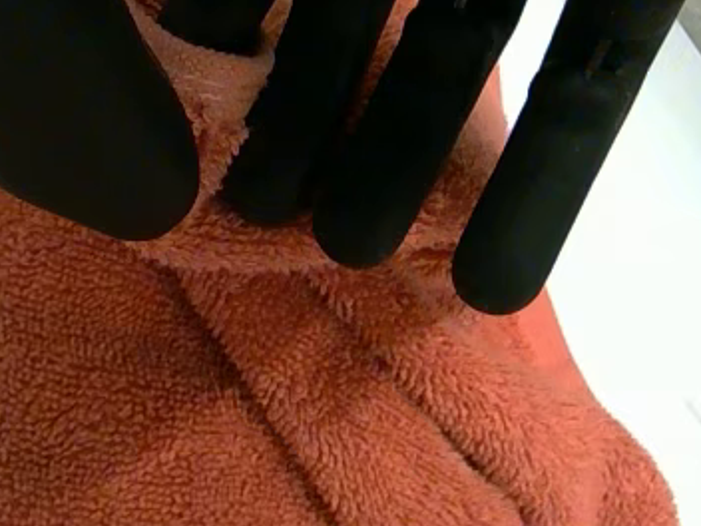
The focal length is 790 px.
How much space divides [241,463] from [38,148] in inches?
3.92

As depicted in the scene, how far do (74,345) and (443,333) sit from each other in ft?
0.278

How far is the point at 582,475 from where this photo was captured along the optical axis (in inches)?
7.46

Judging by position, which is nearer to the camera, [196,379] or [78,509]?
[78,509]

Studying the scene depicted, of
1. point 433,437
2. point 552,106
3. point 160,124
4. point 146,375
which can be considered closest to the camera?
point 160,124

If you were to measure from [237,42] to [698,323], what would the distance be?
0.301m

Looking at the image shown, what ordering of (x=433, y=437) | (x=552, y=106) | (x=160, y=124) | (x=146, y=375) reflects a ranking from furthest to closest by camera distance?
(x=433, y=437) > (x=146, y=375) > (x=552, y=106) > (x=160, y=124)

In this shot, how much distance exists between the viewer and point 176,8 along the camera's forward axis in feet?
0.418

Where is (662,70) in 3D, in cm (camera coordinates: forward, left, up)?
(53.7, -20.0, 12.4)

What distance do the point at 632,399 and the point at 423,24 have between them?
207 millimetres

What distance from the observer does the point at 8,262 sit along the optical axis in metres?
0.141

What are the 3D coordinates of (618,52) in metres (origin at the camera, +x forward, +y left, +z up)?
(0.121, -0.039, 0.031)

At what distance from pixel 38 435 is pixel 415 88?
0.087m

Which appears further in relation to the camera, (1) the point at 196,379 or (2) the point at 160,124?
(1) the point at 196,379

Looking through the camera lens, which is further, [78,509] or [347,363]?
[347,363]

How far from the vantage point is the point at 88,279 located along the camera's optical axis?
0.499 ft

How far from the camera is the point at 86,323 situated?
14.8 centimetres

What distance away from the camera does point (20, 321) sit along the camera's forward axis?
13.8 cm

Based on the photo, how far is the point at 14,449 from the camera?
0.416ft

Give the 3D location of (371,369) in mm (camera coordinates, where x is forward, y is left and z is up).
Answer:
(183, -5, -25)

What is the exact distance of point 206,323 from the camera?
0.550 feet

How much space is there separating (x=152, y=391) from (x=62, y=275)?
1.13 inches

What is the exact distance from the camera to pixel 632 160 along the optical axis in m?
0.411
